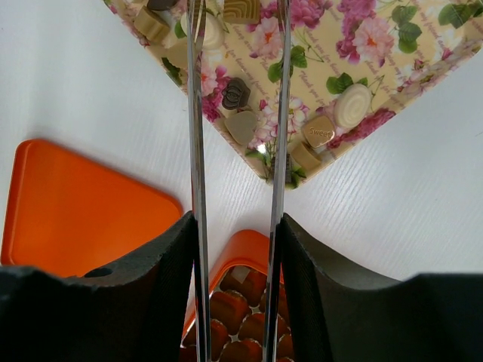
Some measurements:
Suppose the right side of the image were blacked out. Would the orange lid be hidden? No
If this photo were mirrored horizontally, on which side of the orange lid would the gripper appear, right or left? Left
